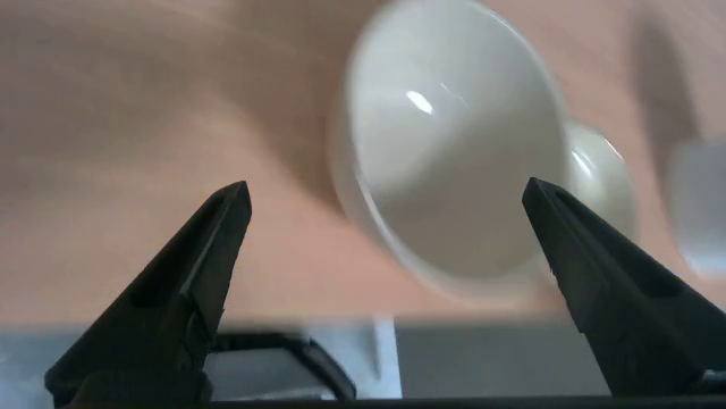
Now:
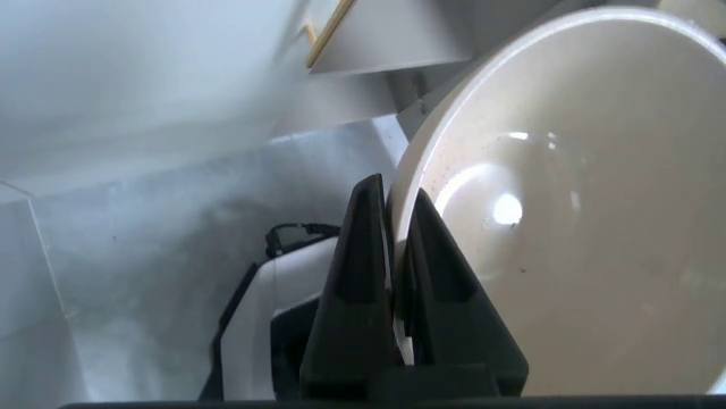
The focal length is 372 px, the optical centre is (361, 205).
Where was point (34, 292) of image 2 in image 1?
out of view
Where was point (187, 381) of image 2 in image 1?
out of view
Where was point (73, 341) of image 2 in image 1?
out of view
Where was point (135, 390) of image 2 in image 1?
out of view
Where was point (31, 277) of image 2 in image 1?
out of view
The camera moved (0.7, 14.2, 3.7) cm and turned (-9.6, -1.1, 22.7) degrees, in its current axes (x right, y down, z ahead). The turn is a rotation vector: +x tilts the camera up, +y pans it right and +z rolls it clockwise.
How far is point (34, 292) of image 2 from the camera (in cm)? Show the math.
In image 1: out of view, so can't triangulate
Estimated depth: about 60.6 cm
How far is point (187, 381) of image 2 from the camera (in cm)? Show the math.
In image 1: out of view, so can't triangulate
Estimated depth: about 78.6 cm
